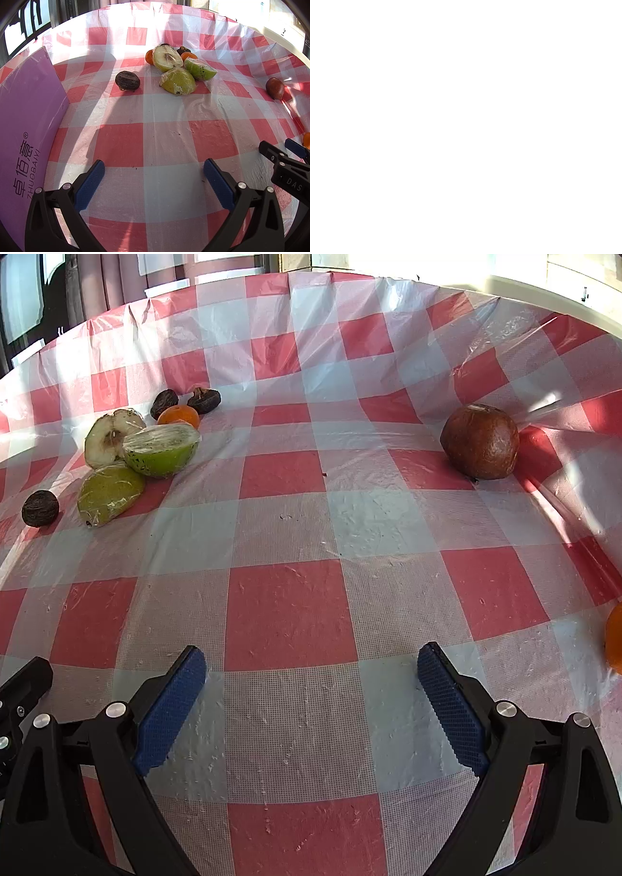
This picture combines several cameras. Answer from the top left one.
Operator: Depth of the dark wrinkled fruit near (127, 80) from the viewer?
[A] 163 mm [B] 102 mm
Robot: [A] 163 mm
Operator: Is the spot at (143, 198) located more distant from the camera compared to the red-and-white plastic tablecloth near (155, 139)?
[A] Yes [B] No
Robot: [B] No
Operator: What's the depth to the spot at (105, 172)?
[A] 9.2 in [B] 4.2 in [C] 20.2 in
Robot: [B] 4.2 in
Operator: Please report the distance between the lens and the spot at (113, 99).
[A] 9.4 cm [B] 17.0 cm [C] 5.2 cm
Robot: [B] 17.0 cm
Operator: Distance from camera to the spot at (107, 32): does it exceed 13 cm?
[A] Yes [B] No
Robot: [A] Yes
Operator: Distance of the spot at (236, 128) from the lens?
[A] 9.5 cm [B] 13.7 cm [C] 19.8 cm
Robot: [B] 13.7 cm
